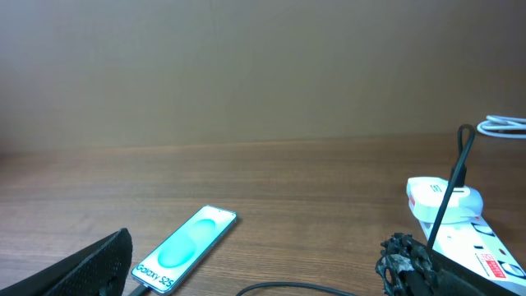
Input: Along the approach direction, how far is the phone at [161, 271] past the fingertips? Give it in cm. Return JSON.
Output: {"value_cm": 15}
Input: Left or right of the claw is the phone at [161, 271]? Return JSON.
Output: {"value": "left"}
